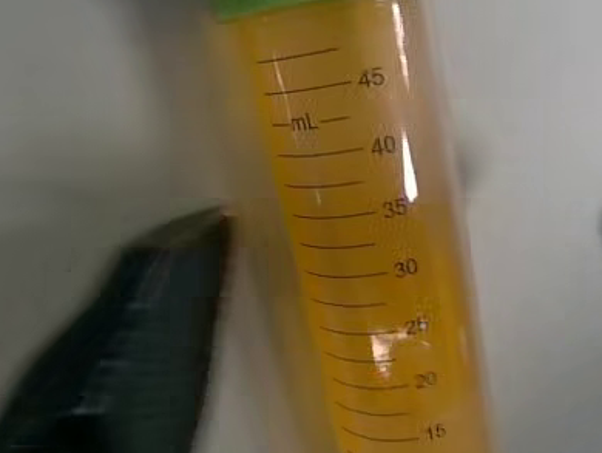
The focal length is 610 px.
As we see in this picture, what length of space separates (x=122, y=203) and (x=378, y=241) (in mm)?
42

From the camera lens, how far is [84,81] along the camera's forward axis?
9.6 centimetres

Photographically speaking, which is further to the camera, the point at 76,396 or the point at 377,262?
the point at 377,262

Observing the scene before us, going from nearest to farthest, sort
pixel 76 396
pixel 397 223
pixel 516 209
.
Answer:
1. pixel 76 396
2. pixel 397 223
3. pixel 516 209

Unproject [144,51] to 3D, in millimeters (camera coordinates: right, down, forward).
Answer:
(-24, -28, 97)

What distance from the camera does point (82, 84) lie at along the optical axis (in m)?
0.096

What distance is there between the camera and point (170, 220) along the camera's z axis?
4.06 inches

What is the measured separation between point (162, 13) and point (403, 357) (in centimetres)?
6.7

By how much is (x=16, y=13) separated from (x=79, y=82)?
13 millimetres

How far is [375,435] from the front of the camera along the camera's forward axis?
10.4 cm

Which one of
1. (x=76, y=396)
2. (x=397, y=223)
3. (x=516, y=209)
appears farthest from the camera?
(x=516, y=209)

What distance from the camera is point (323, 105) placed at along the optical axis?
0.087 meters

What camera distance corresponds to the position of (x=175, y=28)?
0.097 meters

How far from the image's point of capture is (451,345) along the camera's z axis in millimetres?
100

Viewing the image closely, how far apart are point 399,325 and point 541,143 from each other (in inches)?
2.01

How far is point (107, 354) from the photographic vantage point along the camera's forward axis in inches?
2.63

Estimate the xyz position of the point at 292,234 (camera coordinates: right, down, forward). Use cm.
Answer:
(-0.1, 0.1, 10.0)

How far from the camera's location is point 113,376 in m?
0.065

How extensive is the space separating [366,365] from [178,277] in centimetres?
3.5

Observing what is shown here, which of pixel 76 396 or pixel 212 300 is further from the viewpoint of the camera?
pixel 212 300

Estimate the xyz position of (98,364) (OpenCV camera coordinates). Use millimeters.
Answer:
(-21, 14, 66)

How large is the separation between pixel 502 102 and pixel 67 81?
7.7cm
